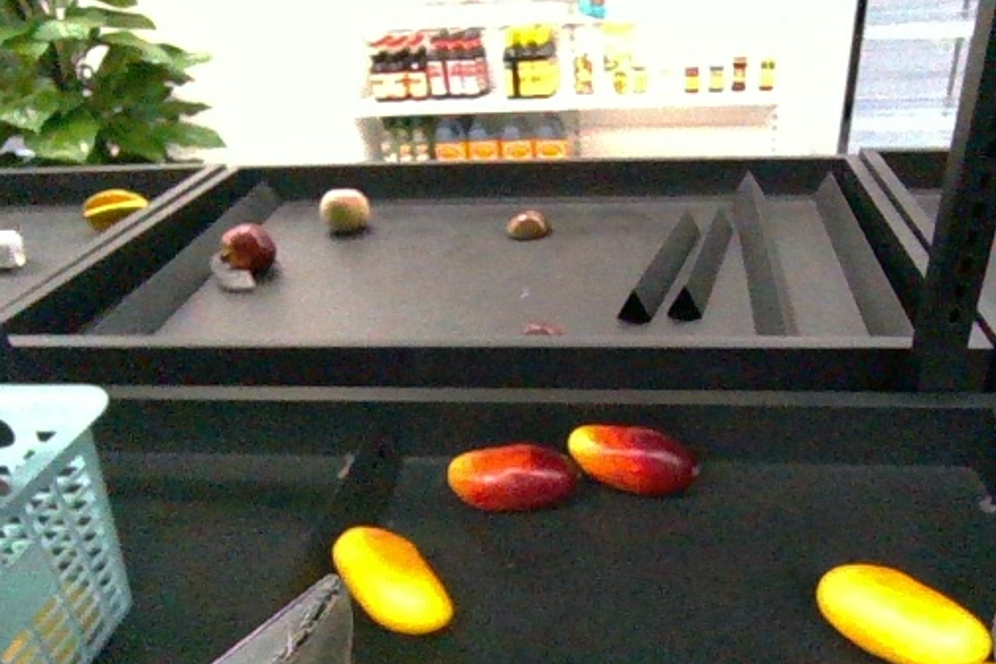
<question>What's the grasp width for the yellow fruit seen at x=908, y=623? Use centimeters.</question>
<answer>6.4 cm</answer>
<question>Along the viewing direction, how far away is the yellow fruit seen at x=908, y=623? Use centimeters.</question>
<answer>56.8 cm</answer>
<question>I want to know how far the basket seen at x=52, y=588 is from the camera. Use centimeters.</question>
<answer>55.5 cm</answer>
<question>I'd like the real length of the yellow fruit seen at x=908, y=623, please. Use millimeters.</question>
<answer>123 mm</answer>
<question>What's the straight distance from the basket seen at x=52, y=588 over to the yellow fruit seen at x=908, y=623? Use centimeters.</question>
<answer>61.5 cm</answer>
